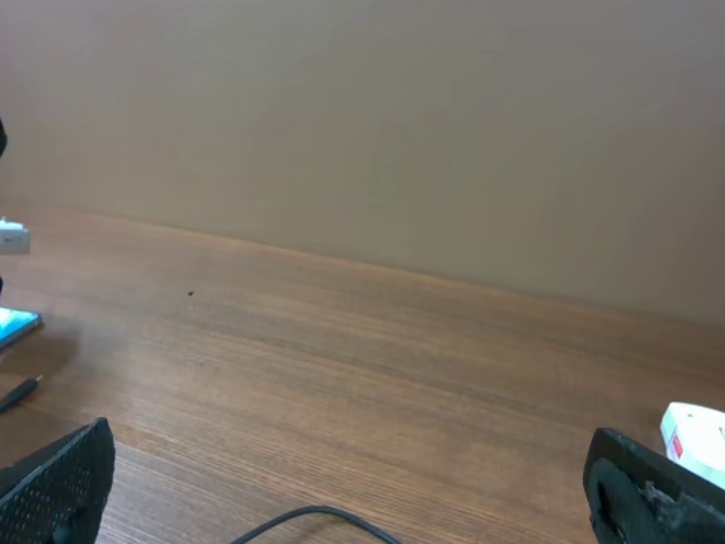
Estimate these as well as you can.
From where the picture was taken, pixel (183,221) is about 28.6 inches away.
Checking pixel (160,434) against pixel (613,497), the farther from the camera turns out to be pixel (160,434).
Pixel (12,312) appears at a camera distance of 18.5 inches.
